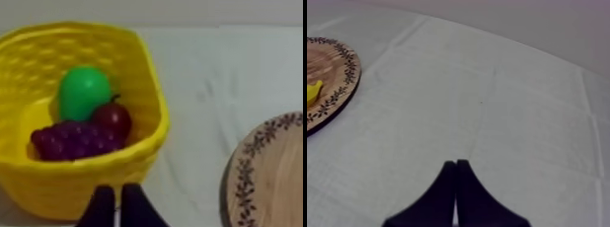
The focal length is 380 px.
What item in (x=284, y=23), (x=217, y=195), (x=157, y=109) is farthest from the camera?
(x=284, y=23)

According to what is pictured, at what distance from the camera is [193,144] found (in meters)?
0.472

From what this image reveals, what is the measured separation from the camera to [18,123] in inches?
18.17

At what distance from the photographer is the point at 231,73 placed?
587mm

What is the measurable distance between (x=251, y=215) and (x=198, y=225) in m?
0.056

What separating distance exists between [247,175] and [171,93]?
6.97 inches

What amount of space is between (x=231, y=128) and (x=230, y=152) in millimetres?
42

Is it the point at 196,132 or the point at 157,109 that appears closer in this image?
the point at 157,109

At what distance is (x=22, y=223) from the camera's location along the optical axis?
37.4 centimetres

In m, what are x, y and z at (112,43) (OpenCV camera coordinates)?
(-0.048, -0.087, 0.473)

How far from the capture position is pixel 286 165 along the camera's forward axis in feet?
1.451

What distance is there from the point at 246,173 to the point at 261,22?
1.293ft

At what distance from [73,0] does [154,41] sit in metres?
0.161

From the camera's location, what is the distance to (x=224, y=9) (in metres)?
0.693

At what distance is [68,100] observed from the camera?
45.5cm

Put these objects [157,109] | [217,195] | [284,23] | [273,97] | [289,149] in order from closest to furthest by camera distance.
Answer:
[157,109] < [217,195] < [289,149] < [273,97] < [284,23]

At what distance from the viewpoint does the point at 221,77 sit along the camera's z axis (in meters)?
0.580

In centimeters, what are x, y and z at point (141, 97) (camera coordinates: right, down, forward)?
(-1.1, -1.8, 42.8)

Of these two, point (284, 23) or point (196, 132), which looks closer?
point (196, 132)

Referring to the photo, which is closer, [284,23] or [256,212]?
[256,212]

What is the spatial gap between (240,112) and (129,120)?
6.55 inches

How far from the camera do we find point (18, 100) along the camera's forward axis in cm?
47.3

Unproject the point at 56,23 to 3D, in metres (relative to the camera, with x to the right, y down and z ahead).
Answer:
(-0.119, -0.114, 0.464)
